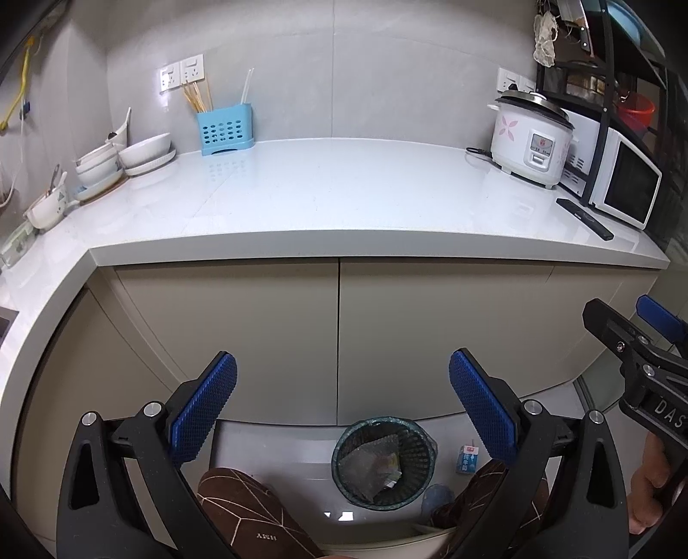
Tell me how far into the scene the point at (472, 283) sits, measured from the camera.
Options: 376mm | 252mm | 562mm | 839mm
376mm
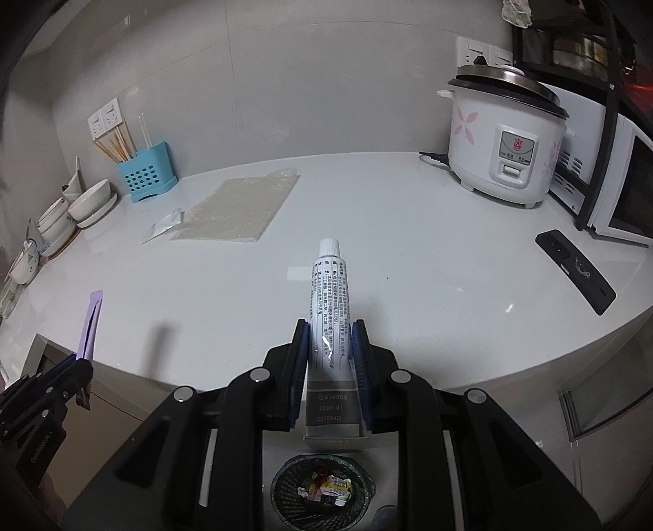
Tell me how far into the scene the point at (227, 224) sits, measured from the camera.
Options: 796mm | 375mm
375mm
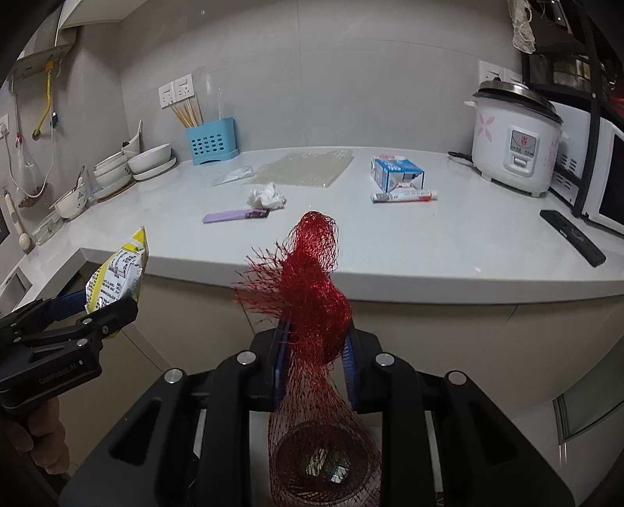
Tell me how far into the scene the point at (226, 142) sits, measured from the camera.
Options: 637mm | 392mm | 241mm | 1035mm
637mm
